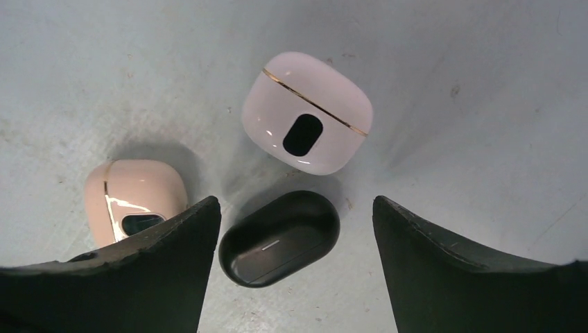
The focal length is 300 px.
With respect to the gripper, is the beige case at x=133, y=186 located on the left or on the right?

Left.

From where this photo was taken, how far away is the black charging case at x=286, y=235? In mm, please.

142 mm.

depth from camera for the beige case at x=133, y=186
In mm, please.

129 mm.

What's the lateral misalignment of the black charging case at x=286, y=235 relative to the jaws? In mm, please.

Left: 4 mm.

